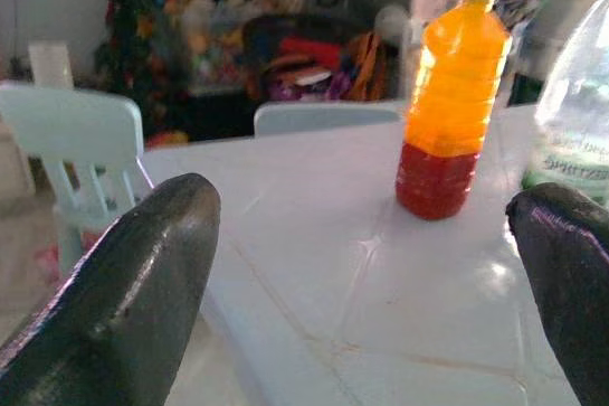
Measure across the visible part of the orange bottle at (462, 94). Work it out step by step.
True size ≈ 6.1 cm
Edge pixels: (416, 84), (494, 101)
Size in the image = √((494 − 416)² + (101 − 84)²) = 80 px
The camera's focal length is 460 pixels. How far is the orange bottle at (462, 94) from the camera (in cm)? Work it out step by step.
Distance from the camera = focal length × true size / size in the image = 460 × 6.1 / 80 = 35.1 cm
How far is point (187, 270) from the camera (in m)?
0.080
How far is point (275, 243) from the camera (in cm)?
34.7
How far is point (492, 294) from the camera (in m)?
0.312
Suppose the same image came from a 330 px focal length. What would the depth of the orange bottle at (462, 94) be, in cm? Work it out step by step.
Distance from the camera = focal length × true size / size in the image = 330 × 6.1 / 80 = 25.2 cm
